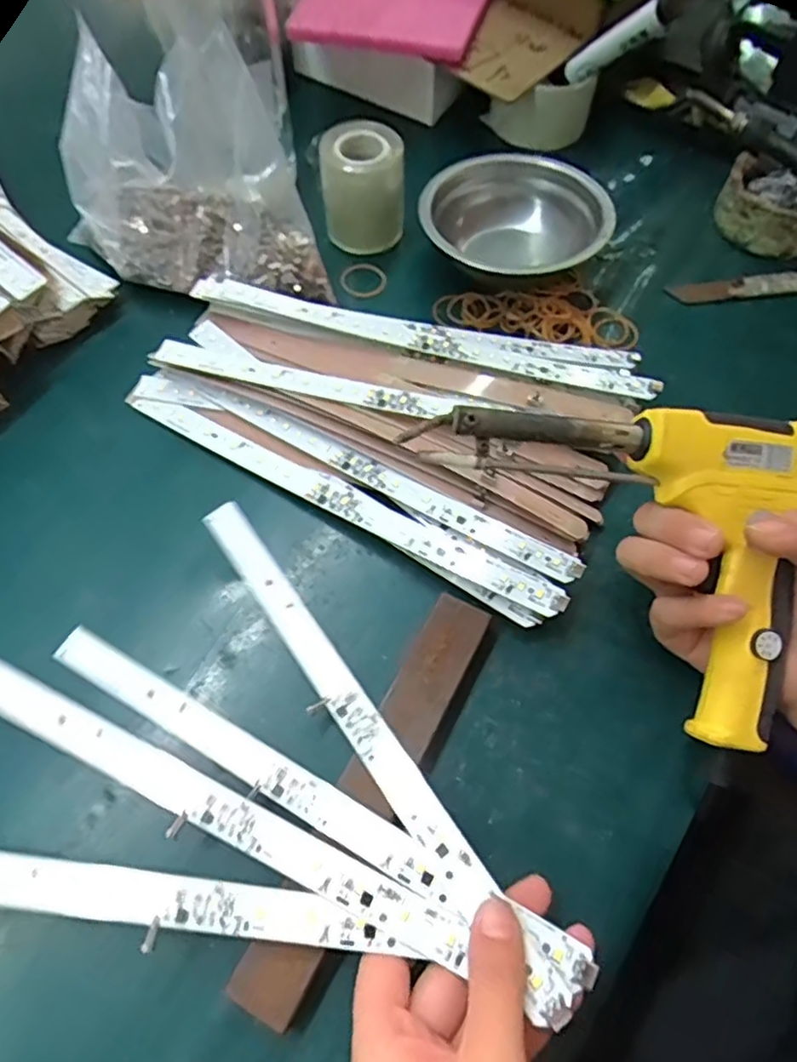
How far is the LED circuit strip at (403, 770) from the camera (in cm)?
30.4
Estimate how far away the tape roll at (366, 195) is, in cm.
45.6
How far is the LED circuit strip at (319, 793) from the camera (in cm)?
28.9
